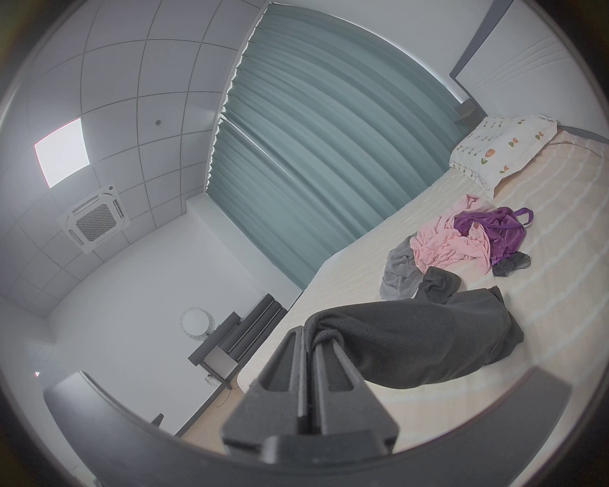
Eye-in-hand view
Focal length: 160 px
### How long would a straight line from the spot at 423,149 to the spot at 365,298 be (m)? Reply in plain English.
As the crow flies, the spot at 423,149 to the spot at 365,298 is 1.36 metres.

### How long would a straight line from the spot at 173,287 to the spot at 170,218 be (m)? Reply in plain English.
As the crow flies, the spot at 173,287 to the spot at 170,218 is 1.36 metres.

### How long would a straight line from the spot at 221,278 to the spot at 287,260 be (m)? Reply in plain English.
As the crow flies, the spot at 221,278 to the spot at 287,260 is 1.27 metres.

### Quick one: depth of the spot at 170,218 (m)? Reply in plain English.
Relative to the camera, the spot at 170,218 sits at a depth of 2.68 metres.

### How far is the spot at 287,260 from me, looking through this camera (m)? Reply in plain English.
Relative to the camera, the spot at 287,260 sits at a depth of 2.86 metres.

